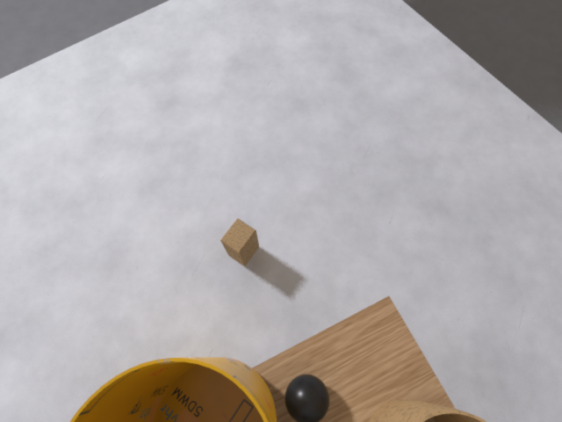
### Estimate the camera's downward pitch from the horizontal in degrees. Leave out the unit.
68

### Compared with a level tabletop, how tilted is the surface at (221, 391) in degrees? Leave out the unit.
0

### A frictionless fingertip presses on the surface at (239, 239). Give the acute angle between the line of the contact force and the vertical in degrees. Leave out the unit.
0

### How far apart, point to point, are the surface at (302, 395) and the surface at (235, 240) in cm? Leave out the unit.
14.4

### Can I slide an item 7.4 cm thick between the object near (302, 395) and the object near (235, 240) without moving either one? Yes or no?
yes

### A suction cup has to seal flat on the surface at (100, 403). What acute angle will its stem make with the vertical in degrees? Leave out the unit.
89

